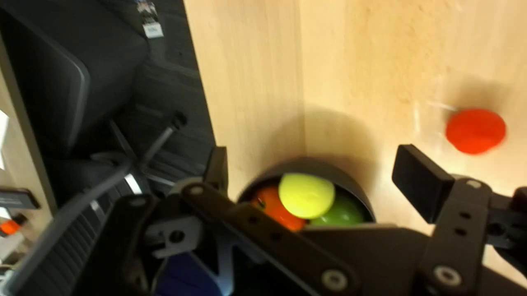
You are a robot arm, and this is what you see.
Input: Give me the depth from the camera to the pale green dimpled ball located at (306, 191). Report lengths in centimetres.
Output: 32.1 cm
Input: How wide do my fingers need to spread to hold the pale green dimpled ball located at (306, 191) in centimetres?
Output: 6.0 cm
